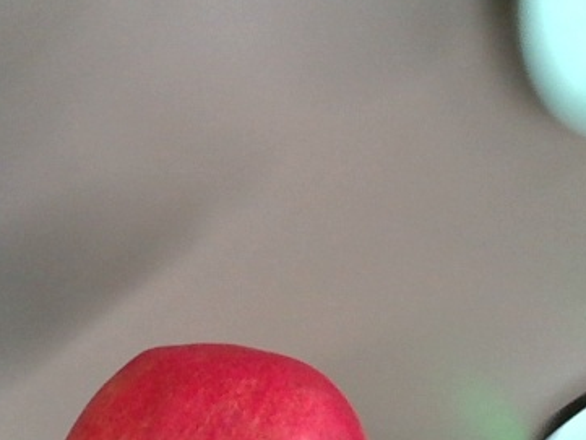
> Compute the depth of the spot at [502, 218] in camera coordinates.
The spot at [502, 218] sits about 40 cm away.
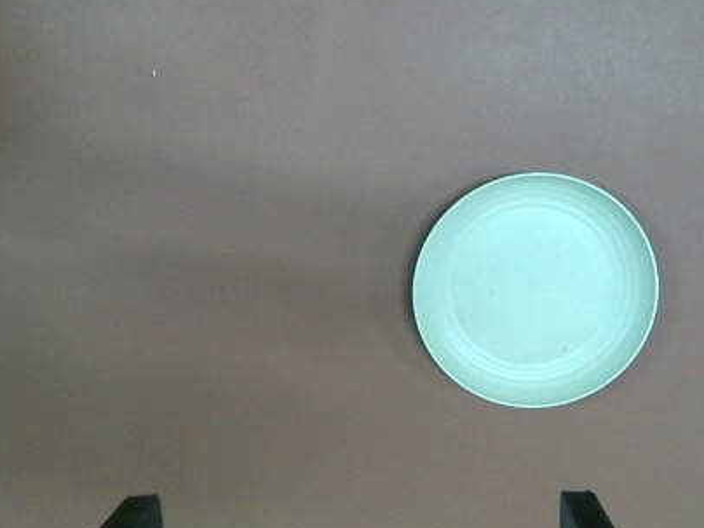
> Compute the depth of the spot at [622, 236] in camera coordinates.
The spot at [622, 236] sits about 59 cm away.
